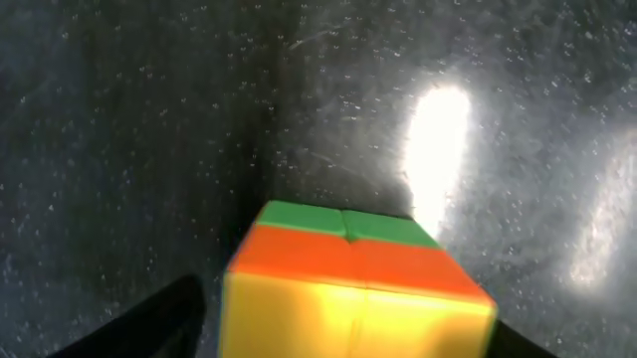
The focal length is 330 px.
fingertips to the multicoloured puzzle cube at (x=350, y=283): 3.4cm
